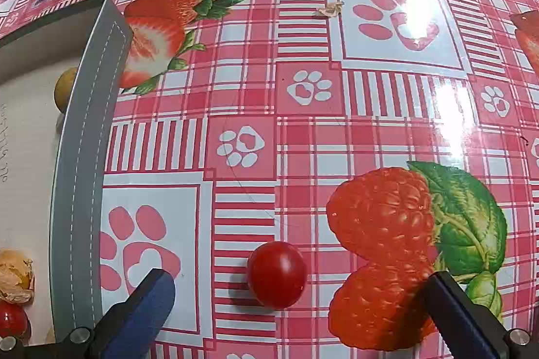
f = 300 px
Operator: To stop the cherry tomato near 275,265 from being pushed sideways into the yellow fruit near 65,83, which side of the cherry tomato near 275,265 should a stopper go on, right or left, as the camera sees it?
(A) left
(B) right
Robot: A
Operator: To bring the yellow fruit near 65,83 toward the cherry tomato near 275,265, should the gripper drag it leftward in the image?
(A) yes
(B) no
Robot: B
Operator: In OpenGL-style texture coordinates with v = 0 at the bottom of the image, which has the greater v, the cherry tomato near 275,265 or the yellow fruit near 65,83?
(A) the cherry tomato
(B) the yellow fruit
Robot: B
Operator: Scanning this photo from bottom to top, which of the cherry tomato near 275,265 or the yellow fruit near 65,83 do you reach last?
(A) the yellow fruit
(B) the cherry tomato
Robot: A
